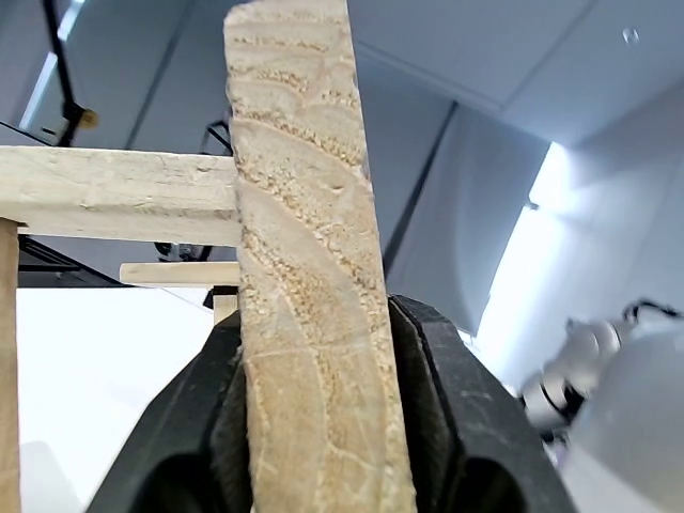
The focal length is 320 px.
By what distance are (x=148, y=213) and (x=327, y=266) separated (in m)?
0.058

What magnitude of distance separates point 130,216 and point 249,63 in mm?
53

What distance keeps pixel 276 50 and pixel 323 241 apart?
0.163 ft

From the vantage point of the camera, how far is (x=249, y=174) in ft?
0.228

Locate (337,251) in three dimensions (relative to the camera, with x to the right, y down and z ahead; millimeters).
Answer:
(-1, -6, 65)

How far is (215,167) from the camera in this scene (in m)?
0.087

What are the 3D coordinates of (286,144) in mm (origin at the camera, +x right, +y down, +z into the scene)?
(-12, -30, 71)

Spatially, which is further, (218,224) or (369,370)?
(218,224)

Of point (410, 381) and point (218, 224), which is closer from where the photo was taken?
point (410, 381)

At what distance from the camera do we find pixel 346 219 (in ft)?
0.219

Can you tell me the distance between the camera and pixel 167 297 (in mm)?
808

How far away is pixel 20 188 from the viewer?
0.298 feet

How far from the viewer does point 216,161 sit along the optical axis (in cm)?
8.8

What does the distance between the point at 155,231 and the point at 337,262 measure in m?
0.071

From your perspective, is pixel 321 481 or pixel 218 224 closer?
pixel 321 481

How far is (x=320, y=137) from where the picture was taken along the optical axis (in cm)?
7.2

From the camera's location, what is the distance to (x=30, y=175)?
91mm

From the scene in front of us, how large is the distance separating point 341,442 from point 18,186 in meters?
0.113

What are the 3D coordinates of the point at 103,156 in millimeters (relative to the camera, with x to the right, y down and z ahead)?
(-68, -35, 92)

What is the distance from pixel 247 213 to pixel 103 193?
0.173ft

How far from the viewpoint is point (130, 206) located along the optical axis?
8.9 centimetres
